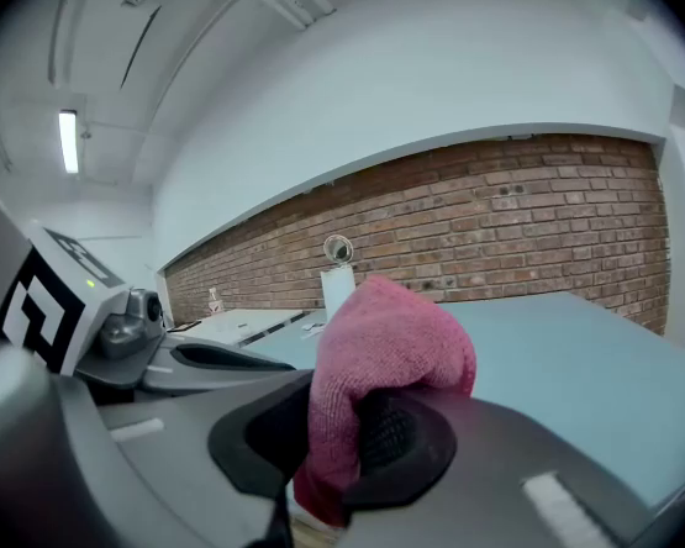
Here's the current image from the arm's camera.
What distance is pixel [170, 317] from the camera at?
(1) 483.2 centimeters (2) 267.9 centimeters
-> (2)
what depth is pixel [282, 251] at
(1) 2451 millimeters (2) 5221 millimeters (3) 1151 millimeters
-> (3)
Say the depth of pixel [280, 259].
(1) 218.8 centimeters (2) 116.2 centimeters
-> (2)
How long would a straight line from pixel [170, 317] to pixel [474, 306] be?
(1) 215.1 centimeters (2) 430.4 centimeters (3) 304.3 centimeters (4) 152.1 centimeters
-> (2)
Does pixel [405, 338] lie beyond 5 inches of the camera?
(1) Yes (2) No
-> (2)
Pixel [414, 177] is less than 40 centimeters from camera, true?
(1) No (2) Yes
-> (1)
